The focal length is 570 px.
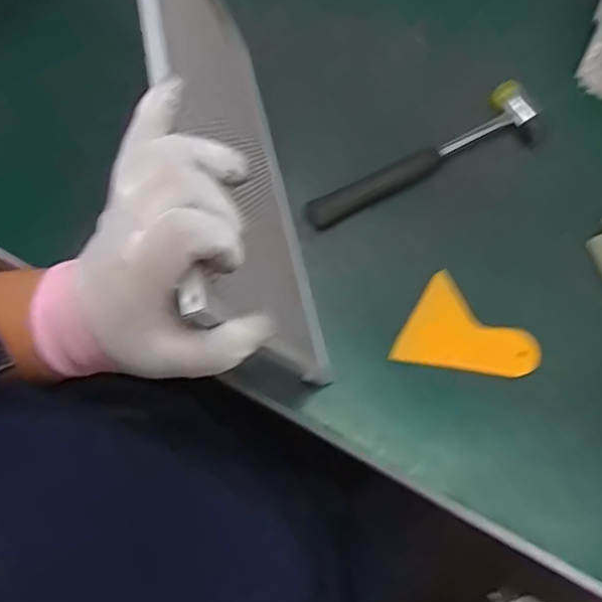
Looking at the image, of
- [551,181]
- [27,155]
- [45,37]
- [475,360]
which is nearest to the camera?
[475,360]

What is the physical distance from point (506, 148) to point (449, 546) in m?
0.382

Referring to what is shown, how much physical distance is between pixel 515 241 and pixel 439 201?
0.277 ft

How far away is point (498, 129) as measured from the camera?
52.4 cm

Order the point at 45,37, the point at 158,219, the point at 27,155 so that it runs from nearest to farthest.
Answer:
the point at 158,219 < the point at 45,37 < the point at 27,155

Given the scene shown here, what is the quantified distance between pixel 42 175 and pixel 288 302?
0.491 metres

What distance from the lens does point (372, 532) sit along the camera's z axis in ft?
1.823

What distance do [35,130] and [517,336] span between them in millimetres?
607

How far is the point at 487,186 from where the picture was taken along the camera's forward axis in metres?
0.539

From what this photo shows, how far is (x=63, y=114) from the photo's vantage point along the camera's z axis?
699 mm

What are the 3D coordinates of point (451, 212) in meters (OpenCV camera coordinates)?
(0.145, -0.085, 0.547)

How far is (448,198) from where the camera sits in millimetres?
542

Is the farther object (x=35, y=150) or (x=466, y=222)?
(x=35, y=150)

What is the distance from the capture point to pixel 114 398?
0.330m

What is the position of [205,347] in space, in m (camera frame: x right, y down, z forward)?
(-0.045, 0.022, 0.267)

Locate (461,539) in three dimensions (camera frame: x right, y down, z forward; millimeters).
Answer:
(155, 230, 545)

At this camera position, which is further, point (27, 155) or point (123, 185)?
point (27, 155)

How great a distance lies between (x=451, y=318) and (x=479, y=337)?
0.088ft

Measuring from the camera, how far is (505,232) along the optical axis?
1.800 feet

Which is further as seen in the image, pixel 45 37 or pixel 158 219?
pixel 45 37

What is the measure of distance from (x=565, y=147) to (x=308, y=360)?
342 millimetres

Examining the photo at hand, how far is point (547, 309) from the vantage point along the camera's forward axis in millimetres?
547

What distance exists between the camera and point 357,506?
0.565m
